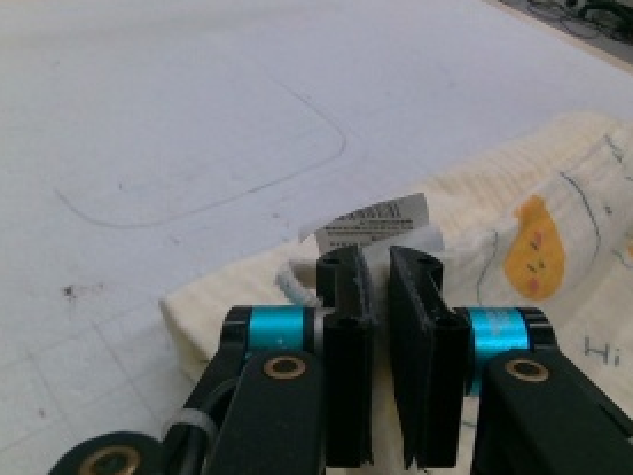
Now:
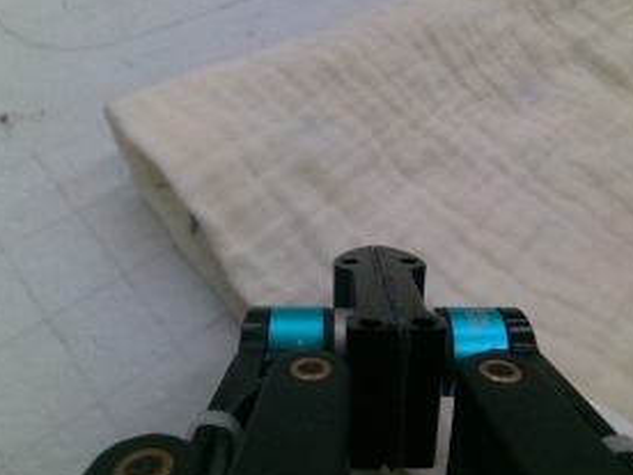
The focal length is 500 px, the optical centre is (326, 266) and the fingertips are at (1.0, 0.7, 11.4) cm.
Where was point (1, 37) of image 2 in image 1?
[68, 216]
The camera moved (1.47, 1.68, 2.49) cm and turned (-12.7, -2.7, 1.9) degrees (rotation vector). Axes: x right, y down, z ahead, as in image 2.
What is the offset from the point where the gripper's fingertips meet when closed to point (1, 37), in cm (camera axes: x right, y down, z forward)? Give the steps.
Match in image 1: (68, 216)
Lens distortion: small
With the camera's turn undone = (68, 216) rotated by (12.7, 2.7, -1.9) degrees = (83, 111)
Shift in x = 83 - 1 = 82 px
Pixels from centre = 83 - 326 = -243 px
Depth = (focal length * move right - pixels from centre * move ahead) / shift = (500 * 1.47 - (-243) * 2.49) / 82 = (735 - (-605.07)) / 82 = 1340.07 / 82 = 16.3 cm
Right of the camera = (x - centre x) * depth / focal length = (1 - 326) * 16.3 / 500 = -10.6 cm
Down from the camera = (y - centre y) * depth / focal length = (37 - 266) * 16.3 / 500 = -7.5 cm
From the fingertips = (right, down, depth) - fingertips = (-10.6, -7.5, 16.3) - (1.0, 0.7, 11.4) = (-11.6, -8.2, 4.9) cm
Between the fingers? no
